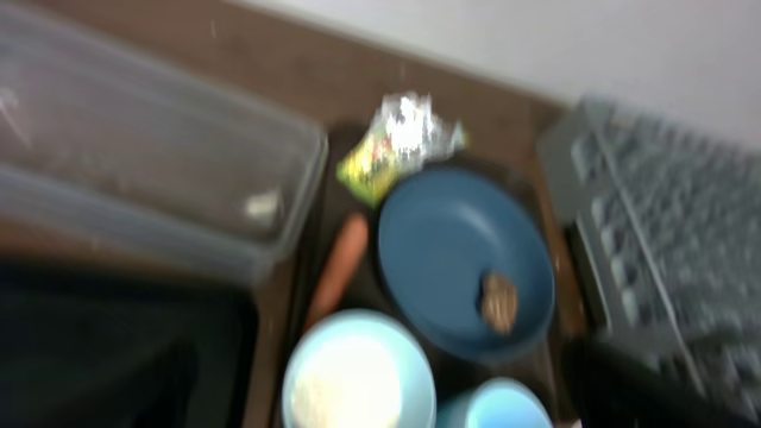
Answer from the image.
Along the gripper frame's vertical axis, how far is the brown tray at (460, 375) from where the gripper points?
23.3 centimeters down
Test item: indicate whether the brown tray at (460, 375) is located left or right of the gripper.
Right
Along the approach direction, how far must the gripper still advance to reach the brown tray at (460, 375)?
19.8 centimeters
